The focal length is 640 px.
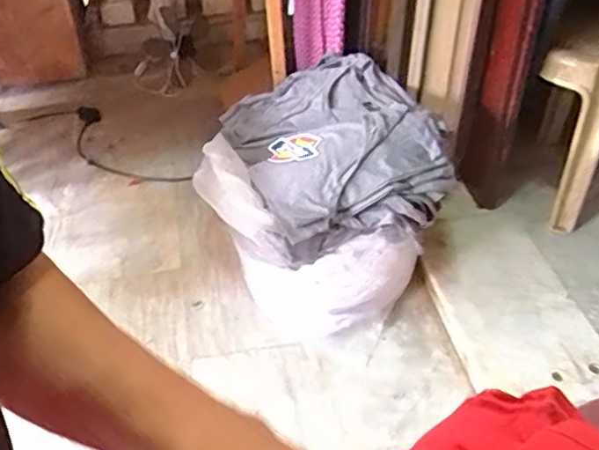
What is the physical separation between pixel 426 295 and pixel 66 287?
1327 mm

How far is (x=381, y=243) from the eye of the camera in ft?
4.567

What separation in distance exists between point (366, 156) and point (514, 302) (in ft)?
1.792

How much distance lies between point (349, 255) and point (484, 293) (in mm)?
401

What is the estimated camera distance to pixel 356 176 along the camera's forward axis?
1314 mm

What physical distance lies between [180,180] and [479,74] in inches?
34.54

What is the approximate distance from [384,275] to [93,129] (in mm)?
1285

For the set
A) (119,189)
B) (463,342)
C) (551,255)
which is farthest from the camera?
(119,189)

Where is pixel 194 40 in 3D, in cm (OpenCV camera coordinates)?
(-41.3, -72.3, 254.1)

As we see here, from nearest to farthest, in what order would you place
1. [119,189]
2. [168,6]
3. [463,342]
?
[463,342] → [119,189] → [168,6]

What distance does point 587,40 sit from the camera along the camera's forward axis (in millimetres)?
1657

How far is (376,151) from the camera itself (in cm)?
133.4

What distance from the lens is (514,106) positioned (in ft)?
4.950

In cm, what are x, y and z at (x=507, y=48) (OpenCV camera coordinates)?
(44.8, -37.9, 141.7)

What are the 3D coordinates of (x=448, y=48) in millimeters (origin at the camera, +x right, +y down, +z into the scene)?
(334, -395, 1471)

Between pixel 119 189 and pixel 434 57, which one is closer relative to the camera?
pixel 434 57

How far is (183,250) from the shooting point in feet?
5.725

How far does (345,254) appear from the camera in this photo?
1384 millimetres

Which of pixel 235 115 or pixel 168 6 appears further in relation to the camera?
pixel 168 6

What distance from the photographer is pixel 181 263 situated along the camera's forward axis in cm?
173.2

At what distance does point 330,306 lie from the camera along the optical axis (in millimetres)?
1453

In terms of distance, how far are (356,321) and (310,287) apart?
0.137 metres

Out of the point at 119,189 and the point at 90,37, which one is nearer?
the point at 119,189
